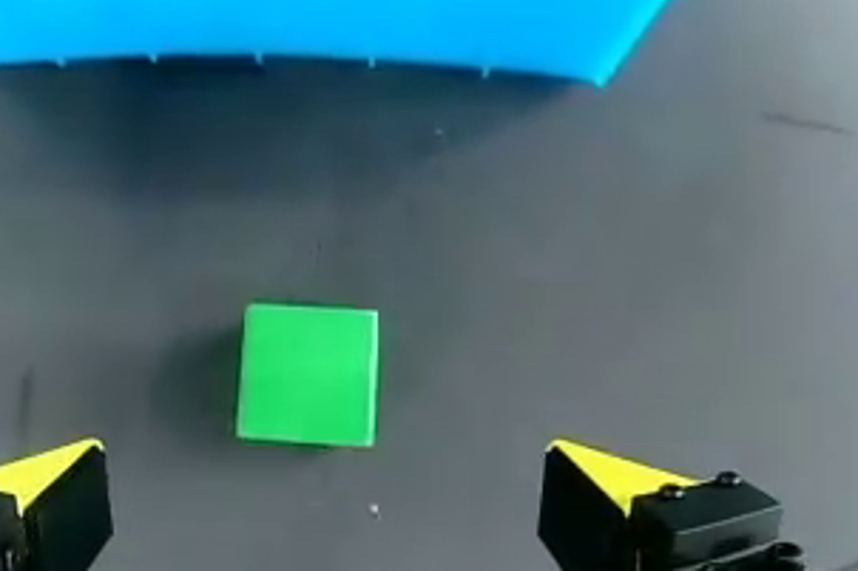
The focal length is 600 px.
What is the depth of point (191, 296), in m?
0.16
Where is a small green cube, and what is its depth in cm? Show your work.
Location: (305, 356)
Endpoints: (305, 444), (312, 308)
Apparent size = sqrt((312 - 305)**2 + (444 - 308)**2) = 136 px
Physical size ~ 3.0 cm
Distance = focal length * physical size / apparent size = 600 * 3.0 / 136 = 13.2 cm
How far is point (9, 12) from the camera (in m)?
0.15
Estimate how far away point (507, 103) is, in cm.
17.4
